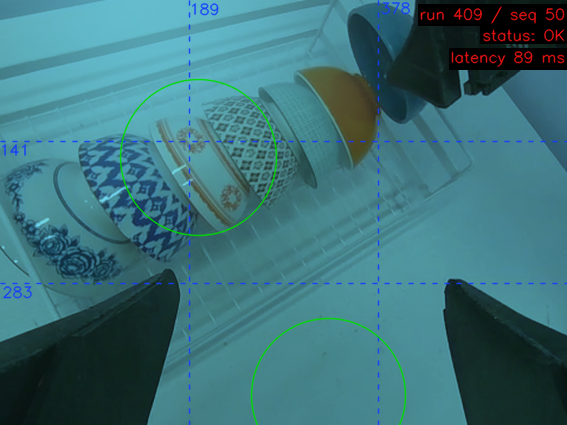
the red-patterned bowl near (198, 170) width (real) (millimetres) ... 46
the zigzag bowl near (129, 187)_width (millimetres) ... 48
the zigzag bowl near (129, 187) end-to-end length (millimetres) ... 103
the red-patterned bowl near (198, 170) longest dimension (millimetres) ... 101
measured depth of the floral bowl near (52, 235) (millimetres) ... 312
